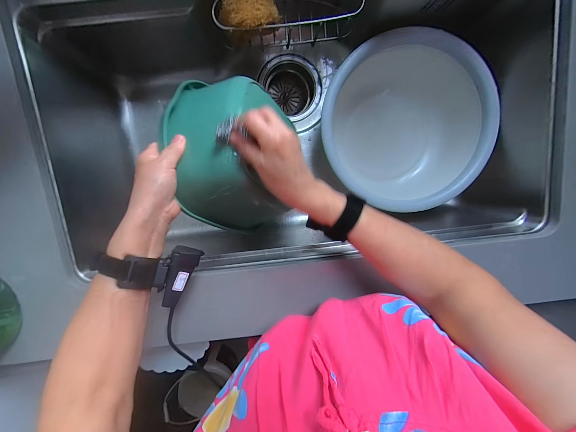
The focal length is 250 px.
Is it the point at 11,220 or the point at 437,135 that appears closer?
the point at 11,220

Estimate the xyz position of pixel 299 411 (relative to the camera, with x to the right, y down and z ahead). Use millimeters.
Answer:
(9, 153, 193)

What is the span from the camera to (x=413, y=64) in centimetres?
50.3

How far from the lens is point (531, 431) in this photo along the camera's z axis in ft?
0.47

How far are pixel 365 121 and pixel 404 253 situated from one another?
391 millimetres

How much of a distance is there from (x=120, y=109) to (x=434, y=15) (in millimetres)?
621

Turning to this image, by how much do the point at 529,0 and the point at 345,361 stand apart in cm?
58.9

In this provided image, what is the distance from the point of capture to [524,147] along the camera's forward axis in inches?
16.47

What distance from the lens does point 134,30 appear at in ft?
1.60

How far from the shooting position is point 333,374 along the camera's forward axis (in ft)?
0.69

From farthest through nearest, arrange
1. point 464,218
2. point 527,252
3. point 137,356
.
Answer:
point 527,252 > point 464,218 > point 137,356

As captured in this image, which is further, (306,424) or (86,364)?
(86,364)

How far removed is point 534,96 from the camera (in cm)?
40.3

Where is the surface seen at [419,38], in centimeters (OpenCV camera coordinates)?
(25.5, -34.4, 47.7)

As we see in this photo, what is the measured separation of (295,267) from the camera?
1.291 feet

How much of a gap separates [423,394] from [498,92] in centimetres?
53.5

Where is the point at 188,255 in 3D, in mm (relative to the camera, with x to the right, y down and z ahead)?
(-127, 50, 314)

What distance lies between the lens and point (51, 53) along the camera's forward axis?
0.38m

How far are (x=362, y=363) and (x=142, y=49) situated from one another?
0.67m

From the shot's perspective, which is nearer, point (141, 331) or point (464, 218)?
point (141, 331)

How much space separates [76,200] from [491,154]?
74.0cm

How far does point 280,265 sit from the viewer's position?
397 millimetres

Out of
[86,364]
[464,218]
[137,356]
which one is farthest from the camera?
[464,218]
